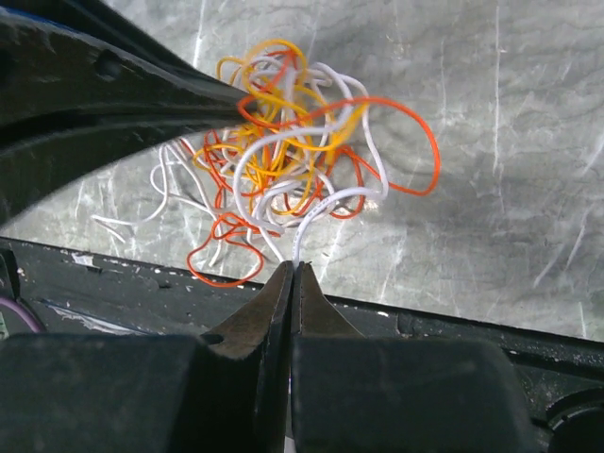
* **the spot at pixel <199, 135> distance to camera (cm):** 24.1
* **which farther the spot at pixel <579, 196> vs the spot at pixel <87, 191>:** spot at pixel <87, 191>
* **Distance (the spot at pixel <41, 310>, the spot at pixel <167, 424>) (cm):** 44.9
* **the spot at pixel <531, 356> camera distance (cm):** 18.1
